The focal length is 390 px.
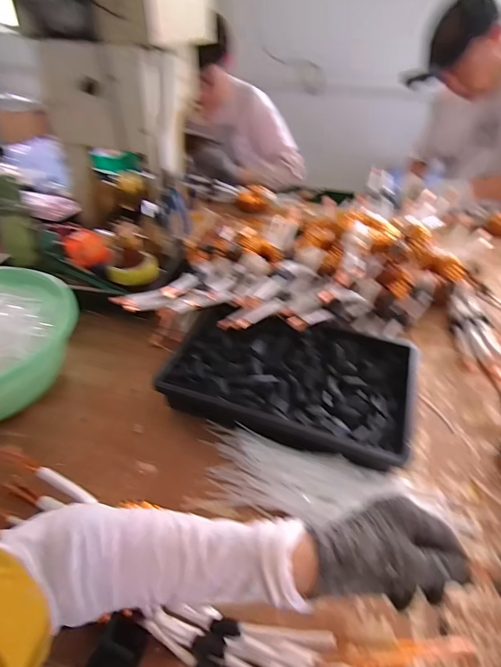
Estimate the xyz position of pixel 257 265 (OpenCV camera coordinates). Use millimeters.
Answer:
(15, -139, 783)

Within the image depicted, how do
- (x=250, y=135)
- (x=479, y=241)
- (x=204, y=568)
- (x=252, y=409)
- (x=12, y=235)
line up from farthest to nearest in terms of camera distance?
(x=250, y=135), (x=479, y=241), (x=12, y=235), (x=252, y=409), (x=204, y=568)

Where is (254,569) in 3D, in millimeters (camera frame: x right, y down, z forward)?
(3, 173, 283)

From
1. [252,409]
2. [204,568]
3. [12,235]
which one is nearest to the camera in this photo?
[204,568]

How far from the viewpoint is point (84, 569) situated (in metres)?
0.282

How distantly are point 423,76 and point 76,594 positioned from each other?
130.6 centimetres

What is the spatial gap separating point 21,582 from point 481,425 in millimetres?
610

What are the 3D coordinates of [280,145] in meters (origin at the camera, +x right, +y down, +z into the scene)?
(0.105, -0.657, 1.349)

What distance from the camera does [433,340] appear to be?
2.482 ft

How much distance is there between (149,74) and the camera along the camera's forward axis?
75.4 cm

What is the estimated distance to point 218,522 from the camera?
30.7 cm

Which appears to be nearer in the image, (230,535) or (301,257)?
(230,535)

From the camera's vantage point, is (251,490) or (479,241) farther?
(479,241)

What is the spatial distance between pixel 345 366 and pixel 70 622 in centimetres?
49.4

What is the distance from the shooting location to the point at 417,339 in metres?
0.760

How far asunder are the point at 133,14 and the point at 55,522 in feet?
2.676

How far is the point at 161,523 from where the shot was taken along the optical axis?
0.299 m

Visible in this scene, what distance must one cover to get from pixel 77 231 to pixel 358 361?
69.9 cm

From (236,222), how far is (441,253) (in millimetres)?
575

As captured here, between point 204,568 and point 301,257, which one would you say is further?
point 301,257

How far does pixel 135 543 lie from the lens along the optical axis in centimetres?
29.1

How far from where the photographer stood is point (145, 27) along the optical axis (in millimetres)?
699

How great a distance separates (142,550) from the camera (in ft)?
0.955
